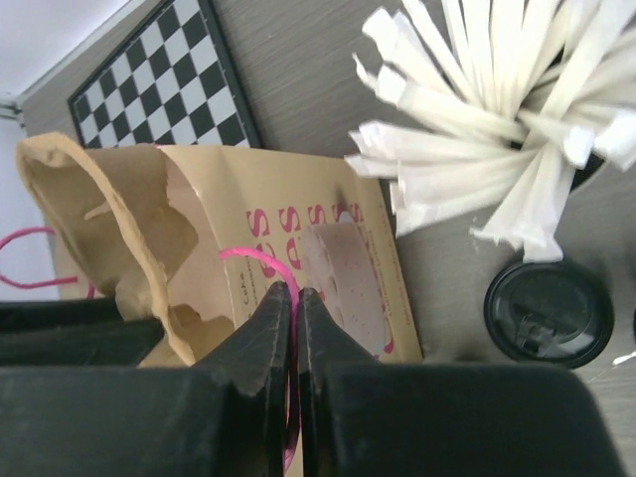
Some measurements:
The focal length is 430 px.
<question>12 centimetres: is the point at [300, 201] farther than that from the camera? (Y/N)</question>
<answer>Y</answer>
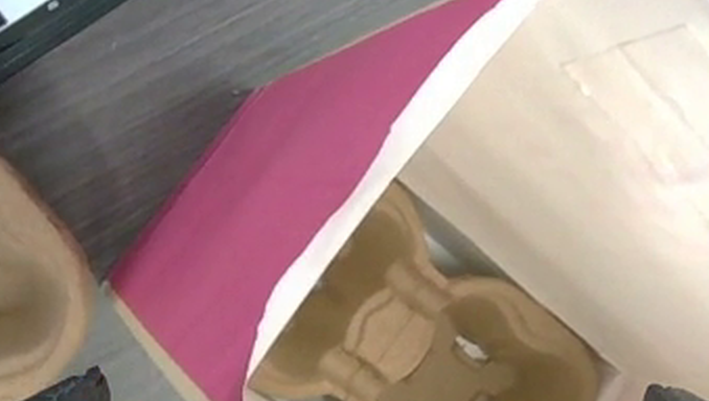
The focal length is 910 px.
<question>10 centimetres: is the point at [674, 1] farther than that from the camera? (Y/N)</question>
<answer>Y</answer>
